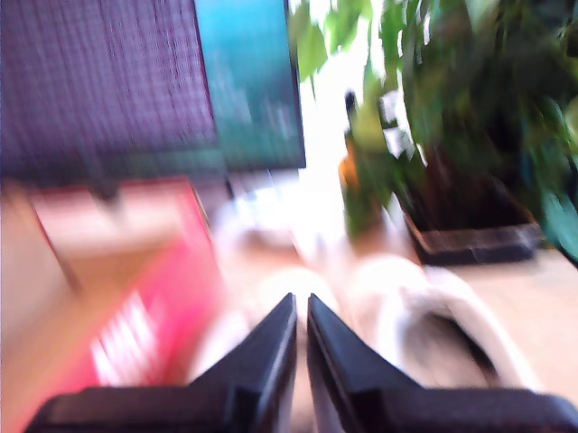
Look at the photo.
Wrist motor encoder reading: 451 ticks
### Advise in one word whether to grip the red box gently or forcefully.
Gently

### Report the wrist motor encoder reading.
451 ticks

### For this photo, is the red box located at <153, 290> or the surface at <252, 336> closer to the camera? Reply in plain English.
Pretty sure it's the surface at <252, 336>.

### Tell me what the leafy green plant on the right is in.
The plant is in a dark planter.

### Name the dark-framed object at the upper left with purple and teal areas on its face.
a computer monitor

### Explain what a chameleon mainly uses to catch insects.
A chameleon catches insects with its long, sticky tongue.

